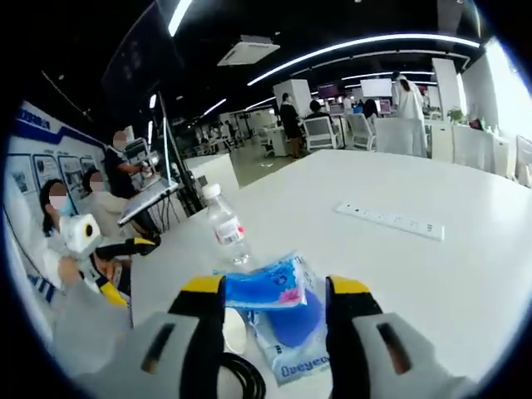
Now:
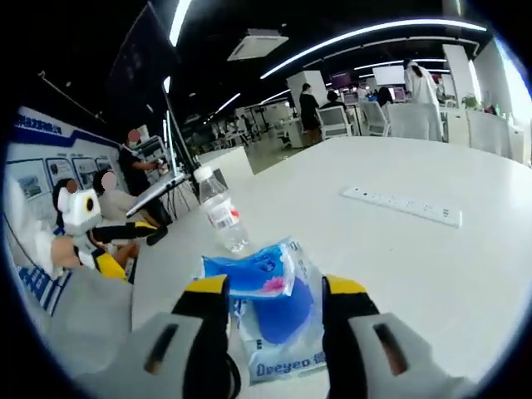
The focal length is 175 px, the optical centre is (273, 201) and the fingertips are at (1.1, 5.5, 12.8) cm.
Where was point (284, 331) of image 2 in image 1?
[300, 335]
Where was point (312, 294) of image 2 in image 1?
[320, 302]
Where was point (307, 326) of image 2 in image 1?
[319, 329]
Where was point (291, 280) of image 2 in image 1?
[304, 291]
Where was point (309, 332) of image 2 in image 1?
[322, 334]
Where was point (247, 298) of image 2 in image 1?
[261, 309]
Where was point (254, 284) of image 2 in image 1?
[270, 296]
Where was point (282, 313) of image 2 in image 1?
[297, 320]
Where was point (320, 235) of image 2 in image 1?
[319, 249]
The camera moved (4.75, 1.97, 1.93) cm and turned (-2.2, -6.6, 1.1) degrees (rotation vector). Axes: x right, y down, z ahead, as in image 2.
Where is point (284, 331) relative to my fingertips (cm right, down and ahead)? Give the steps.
Same point in image 1: (300, 335)
Lens distortion: too large to triangulate
Estimated depth ≈ 16.2 cm
Right of the camera ≈ 1.3 cm
Down from the camera ≈ 15.2 cm
From the fingertips = (right, down, depth) - fingertips = (1.3, 15.2, 16.2) - (1.1, 5.5, 12.8) = (0.2, 9.7, 3.4) cm
Between the fingers? no
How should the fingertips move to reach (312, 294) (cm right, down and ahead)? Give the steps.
Same point in image 1: (320, 302)
Lens distortion: too large to triangulate
Estimated depth ≈ 19.5 cm
Right of the camera ≈ 4.9 cm
Down from the camera ≈ 11.8 cm
From the fingertips = (right, down, depth) - fingertips = (4.9, 11.8, 19.5) - (1.1, 5.5, 12.8) = (3.8, 6.3, 6.7) cm
Between the fingers? no
